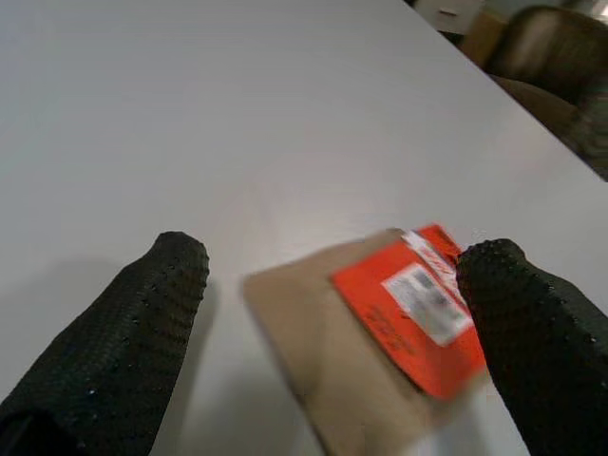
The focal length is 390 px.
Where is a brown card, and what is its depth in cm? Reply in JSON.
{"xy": [364, 408], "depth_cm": 10.5}
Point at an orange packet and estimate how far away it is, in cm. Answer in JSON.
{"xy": [402, 294], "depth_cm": 13.7}
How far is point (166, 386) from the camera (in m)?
0.07
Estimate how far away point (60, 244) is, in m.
0.11
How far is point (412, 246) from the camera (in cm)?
15.8
